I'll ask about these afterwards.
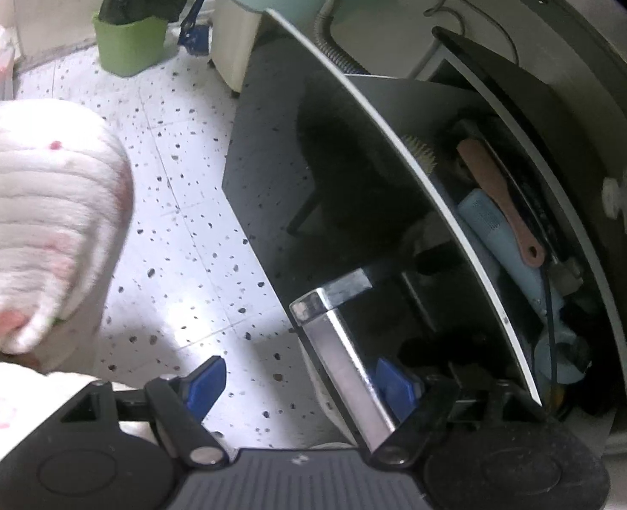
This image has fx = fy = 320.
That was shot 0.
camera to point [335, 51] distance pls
About 572 mm.
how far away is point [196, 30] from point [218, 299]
About 1113 mm.
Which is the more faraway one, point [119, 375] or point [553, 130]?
Point [119, 375].
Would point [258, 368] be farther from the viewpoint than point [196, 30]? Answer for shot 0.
No.
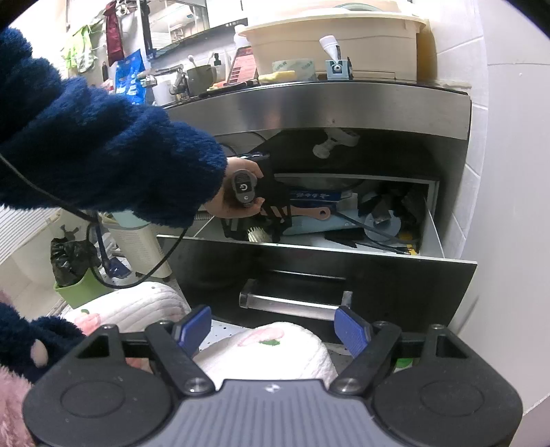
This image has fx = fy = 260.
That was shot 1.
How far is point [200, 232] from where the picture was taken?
About 457 mm.
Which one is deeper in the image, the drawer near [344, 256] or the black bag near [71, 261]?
The black bag.
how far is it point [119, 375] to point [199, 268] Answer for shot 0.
About 289 mm.
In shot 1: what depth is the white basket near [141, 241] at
About 993 mm.
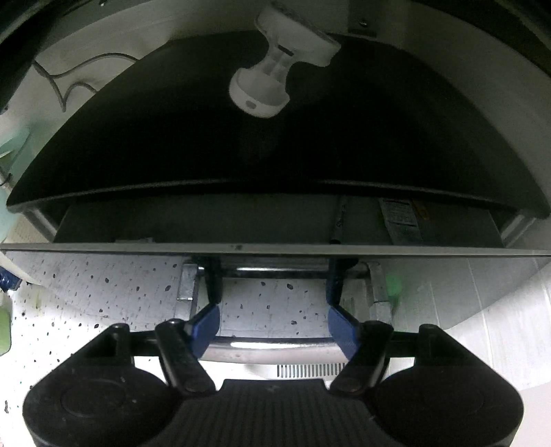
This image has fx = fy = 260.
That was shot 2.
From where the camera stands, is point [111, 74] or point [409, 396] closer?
Point [409, 396].
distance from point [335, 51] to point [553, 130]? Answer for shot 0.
About 502 mm.
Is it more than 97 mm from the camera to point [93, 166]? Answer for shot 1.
Yes.
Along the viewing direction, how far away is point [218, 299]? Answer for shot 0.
About 648 mm.
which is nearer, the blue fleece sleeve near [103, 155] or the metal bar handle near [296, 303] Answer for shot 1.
The blue fleece sleeve.
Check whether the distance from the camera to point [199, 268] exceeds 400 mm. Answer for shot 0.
Yes.
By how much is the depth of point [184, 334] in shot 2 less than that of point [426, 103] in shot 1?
178 mm.
